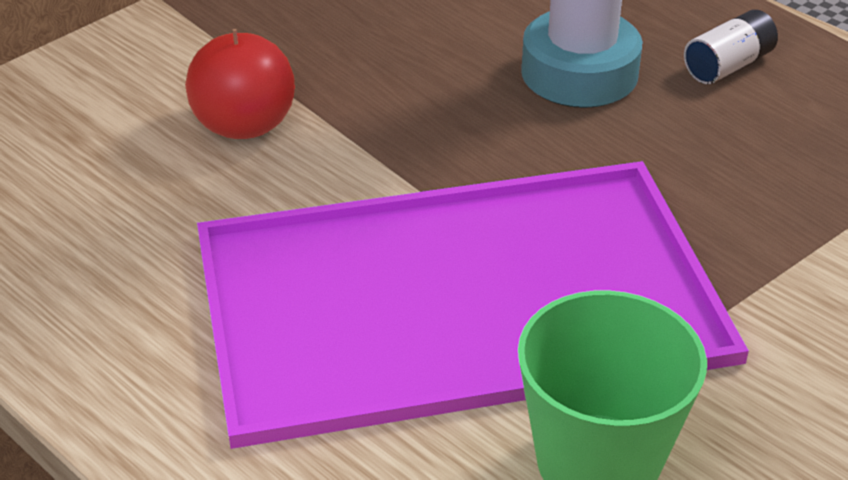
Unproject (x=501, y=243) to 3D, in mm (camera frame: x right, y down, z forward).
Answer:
(46, 2, 816)

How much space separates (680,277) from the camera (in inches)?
31.23

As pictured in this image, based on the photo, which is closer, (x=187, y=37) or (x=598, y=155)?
(x=598, y=155)

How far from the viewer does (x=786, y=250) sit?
81.6 centimetres

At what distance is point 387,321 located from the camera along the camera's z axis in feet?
2.511

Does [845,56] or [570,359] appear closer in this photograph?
[570,359]

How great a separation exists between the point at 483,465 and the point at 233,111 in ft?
0.978

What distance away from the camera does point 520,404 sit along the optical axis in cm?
72.3

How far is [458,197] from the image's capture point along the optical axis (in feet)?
2.768

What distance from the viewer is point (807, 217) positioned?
0.839 meters

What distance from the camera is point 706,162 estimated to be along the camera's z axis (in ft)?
2.890

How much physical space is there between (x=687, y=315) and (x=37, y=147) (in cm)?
43.2

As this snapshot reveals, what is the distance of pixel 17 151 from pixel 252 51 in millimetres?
170

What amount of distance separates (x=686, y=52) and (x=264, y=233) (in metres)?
0.330

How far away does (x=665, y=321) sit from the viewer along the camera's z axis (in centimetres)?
66.7

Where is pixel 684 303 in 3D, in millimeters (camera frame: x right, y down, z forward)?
(148, 36, 777)

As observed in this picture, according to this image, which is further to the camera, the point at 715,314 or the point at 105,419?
the point at 715,314

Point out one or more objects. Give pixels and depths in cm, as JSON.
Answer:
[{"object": "battery", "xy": [730, 46], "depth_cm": 93.2}]
